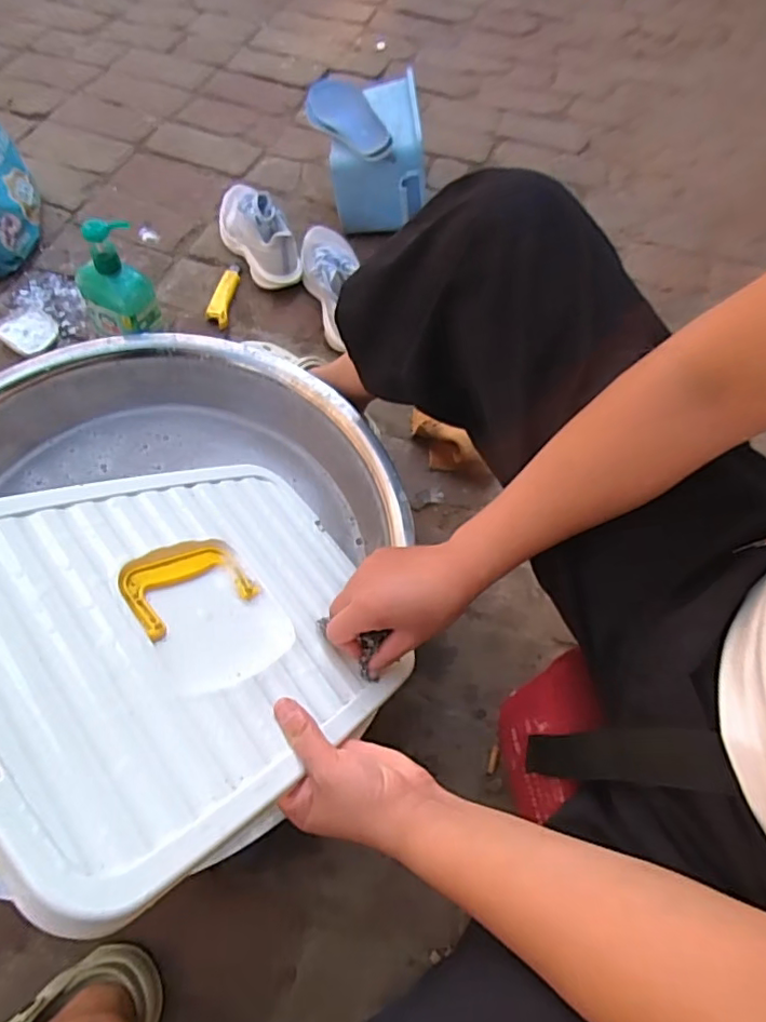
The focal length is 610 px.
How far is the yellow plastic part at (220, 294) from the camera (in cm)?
102.5
